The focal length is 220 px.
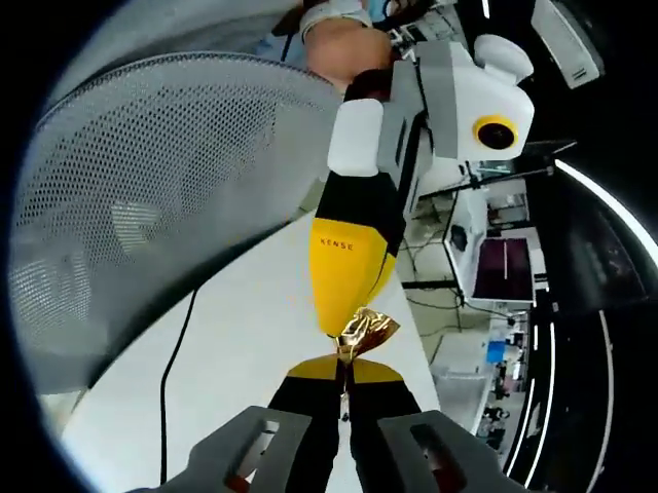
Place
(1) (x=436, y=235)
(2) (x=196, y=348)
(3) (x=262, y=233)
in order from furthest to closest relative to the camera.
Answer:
(1) (x=436, y=235), (3) (x=262, y=233), (2) (x=196, y=348)

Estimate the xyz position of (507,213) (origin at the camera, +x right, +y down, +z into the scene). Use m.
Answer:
(3.909, -1.046, 4.001)

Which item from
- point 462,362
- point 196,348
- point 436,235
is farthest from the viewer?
point 462,362

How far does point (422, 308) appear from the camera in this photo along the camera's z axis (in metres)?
2.289

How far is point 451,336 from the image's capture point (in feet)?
8.632

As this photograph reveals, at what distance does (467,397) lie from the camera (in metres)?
0.861

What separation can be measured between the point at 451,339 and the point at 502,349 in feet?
2.519

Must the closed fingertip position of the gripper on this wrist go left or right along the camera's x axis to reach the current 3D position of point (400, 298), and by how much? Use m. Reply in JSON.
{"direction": "right", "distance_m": 0.142}

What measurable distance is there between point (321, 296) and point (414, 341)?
2.036ft

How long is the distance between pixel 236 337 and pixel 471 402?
121.3 cm

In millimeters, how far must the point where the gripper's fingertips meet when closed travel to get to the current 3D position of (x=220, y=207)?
186

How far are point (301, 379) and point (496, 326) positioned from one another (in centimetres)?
341.2

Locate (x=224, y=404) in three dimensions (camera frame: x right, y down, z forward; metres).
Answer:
(-0.162, 0.202, 0.216)

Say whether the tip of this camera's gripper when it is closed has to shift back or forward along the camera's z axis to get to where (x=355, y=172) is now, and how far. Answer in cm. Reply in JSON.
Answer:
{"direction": "back", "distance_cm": 5.4}

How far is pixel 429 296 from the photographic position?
246.6 cm

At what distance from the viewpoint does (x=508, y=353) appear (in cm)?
221.2

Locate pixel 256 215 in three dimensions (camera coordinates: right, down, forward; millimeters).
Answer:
(-107, -53, 254)

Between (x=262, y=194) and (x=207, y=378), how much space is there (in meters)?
0.244

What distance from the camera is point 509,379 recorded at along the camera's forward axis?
3492 millimetres

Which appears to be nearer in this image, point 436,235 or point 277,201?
point 277,201

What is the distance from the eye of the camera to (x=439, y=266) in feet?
6.551

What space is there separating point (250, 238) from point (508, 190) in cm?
562.4

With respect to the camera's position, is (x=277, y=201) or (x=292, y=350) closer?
(x=277, y=201)

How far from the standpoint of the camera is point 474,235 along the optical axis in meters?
0.754

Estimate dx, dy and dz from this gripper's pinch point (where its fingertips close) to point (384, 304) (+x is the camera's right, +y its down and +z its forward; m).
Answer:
(0.087, 0.056, 0.371)

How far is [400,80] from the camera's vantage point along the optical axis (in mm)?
67

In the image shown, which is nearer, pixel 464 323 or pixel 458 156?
pixel 458 156
